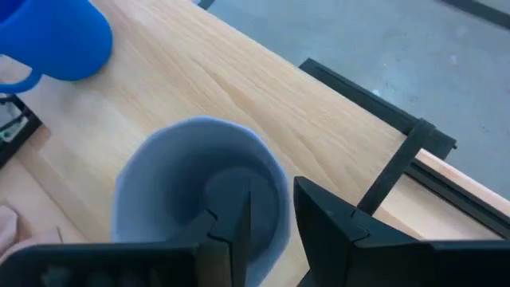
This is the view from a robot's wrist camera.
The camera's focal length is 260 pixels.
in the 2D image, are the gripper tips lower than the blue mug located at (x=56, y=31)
Yes.

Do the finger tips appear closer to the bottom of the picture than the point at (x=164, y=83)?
Yes.

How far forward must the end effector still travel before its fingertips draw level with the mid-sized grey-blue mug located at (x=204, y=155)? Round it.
The mid-sized grey-blue mug located at (x=204, y=155): 4cm.

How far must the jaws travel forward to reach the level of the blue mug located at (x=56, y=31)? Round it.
Roughly 14cm.

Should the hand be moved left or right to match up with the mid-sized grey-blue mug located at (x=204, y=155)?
My answer: left.

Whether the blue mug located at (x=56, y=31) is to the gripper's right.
no

